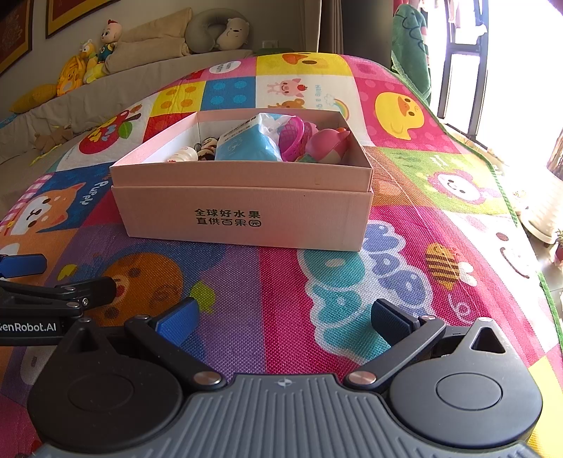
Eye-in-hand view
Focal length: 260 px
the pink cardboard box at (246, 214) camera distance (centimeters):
18.1
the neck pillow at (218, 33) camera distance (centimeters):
93.9
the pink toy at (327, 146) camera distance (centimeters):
22.6
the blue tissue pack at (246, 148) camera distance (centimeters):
23.6
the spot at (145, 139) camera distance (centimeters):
38.6
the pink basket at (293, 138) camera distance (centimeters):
28.0
